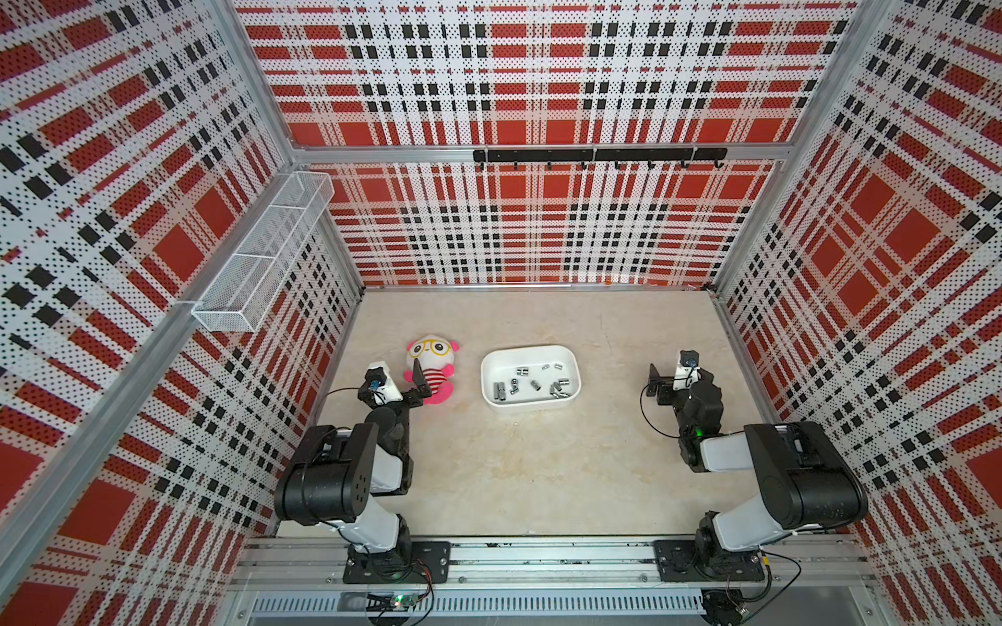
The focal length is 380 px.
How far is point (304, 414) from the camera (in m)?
0.984
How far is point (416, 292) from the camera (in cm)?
126.7
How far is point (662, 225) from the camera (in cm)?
111.9
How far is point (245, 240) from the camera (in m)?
0.728
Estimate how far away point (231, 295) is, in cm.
69.6
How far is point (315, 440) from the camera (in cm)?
51.5
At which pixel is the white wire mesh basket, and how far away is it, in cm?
(238, 300), 69.4 cm
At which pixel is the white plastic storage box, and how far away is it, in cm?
(512, 375), 101.7 cm
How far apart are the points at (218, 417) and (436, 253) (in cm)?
70.0
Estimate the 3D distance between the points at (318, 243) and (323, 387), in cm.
40.1
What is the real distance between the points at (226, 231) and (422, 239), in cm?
50.2
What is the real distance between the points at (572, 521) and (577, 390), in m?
0.283
